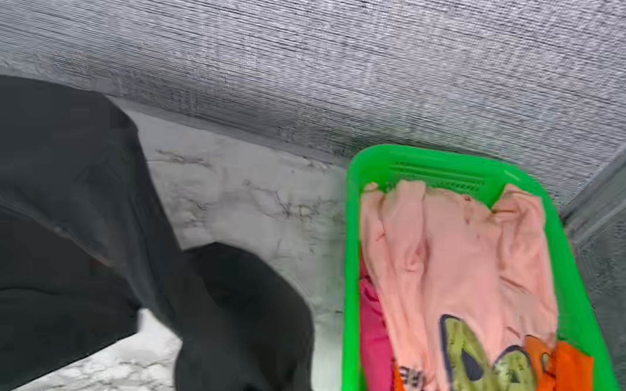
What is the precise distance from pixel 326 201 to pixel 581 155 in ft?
1.185

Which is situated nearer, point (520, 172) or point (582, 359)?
point (582, 359)

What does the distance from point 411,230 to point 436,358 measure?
0.432 feet

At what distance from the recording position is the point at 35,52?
2.098ft

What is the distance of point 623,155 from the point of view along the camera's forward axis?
0.562 meters

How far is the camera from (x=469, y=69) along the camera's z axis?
0.519 meters

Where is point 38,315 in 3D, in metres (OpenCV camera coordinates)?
(-0.330, 0.134, 0.455)

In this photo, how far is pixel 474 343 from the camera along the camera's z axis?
414mm

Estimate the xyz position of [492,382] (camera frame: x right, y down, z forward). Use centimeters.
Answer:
(16.7, 16.4, 40.0)

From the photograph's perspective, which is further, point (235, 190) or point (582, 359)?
point (235, 190)

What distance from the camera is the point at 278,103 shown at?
61.8 cm

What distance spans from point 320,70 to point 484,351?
38.0cm

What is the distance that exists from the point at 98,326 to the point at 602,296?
2.142 ft

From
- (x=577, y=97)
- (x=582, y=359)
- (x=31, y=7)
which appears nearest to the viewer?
(x=582, y=359)

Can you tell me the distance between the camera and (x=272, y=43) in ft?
1.778

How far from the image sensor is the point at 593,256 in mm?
598

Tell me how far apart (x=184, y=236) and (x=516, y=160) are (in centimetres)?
49.6

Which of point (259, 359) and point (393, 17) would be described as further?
point (393, 17)

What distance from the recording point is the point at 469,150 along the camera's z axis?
614 mm

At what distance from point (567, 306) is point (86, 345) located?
1.811ft

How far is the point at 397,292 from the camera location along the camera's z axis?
44.3cm

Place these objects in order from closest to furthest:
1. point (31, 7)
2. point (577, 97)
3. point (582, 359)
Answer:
point (582, 359), point (577, 97), point (31, 7)

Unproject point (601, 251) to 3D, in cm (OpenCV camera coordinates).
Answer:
(39.6, 7.0, 58.7)
